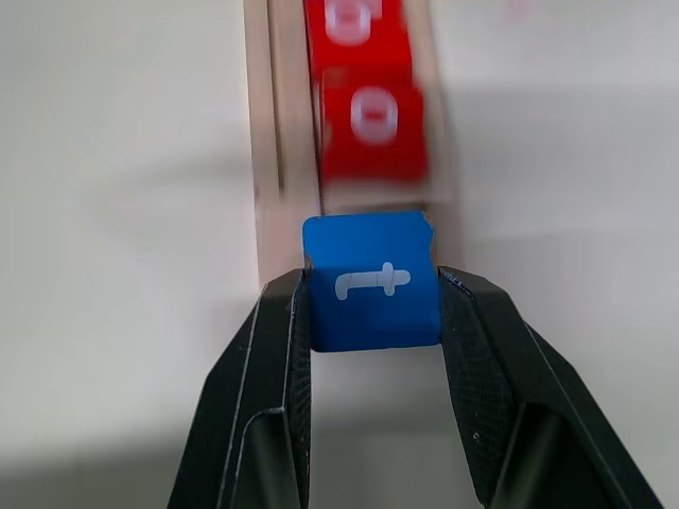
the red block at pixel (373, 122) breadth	1.3 in
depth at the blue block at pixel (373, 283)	3.8 in
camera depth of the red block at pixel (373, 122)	5.2 in
